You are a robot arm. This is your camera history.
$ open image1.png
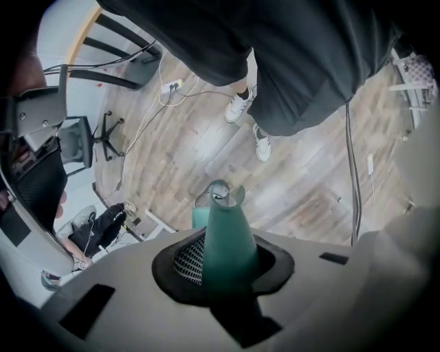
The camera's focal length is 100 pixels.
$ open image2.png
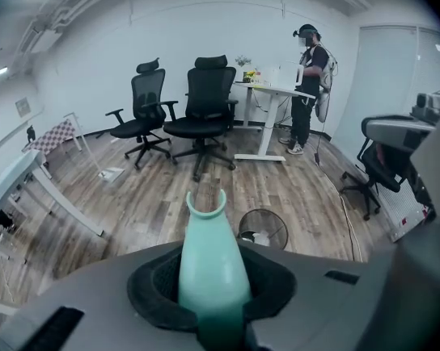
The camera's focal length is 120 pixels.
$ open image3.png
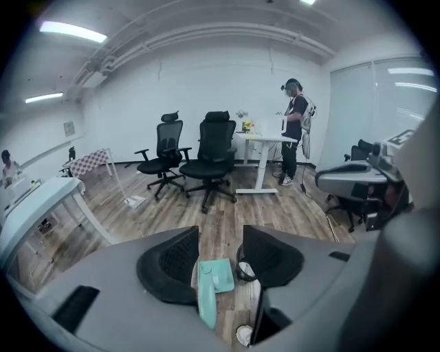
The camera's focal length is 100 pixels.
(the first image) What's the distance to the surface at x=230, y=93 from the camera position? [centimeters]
64.2
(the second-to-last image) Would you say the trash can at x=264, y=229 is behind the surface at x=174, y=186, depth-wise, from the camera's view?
No.
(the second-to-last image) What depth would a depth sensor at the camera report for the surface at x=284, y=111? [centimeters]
199.1
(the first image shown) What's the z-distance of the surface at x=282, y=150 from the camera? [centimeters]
70.9
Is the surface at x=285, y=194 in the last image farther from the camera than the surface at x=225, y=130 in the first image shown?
Yes.
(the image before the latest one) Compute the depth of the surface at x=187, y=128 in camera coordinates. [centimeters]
87.4
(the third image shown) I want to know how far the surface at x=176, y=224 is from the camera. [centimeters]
96.2
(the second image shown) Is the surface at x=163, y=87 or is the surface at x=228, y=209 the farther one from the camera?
surface at x=163, y=87
